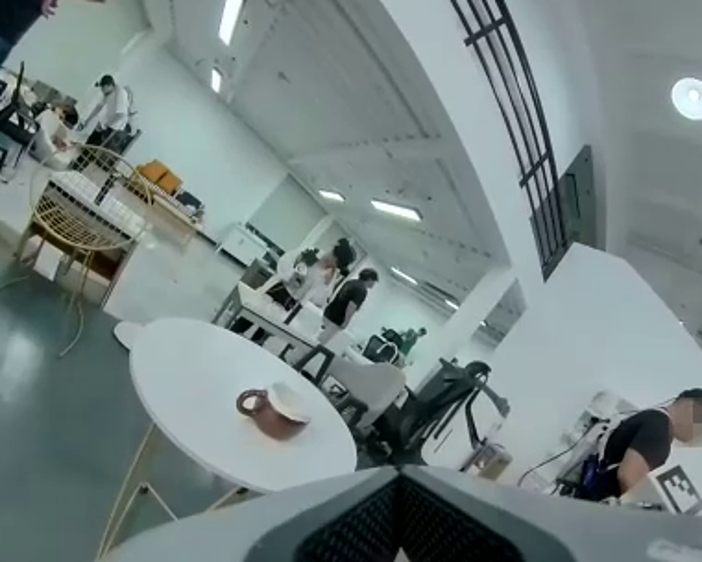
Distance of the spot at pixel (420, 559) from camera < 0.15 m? yep
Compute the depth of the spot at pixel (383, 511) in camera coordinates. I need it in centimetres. The spot at pixel (383, 511) sits about 7.7 cm away.
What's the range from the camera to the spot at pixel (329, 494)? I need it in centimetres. Somewhere near 7.4 cm.
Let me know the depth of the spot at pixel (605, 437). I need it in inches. 26.6 in, roughly.
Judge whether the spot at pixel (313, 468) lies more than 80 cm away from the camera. nope
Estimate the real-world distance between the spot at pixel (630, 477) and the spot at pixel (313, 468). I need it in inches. Approximately 40.0 in.
